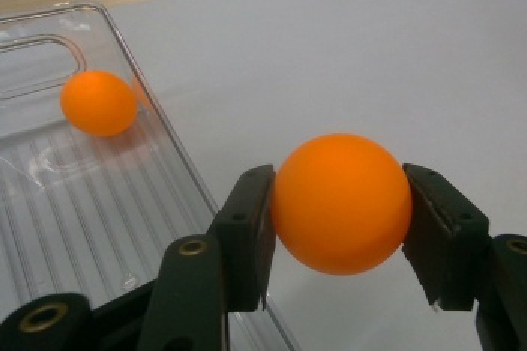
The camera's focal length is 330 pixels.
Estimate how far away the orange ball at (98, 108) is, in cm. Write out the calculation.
Real size ≈ 3.8 cm
Endpoints: (98, 71), (98, 135)
Size in the image = 135 - 71 = 64 px
Depth = focal length × real size / size in the image = 330 × 3.8 / 64 = 19.6 cm
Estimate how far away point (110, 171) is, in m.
0.204
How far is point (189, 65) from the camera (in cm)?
25.9
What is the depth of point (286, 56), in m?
0.282
